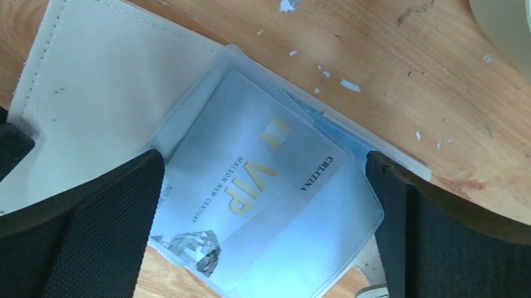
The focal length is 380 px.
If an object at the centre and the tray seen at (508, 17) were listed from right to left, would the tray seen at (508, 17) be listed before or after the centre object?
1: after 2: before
2: before
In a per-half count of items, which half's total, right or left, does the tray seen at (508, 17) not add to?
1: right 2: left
2: left
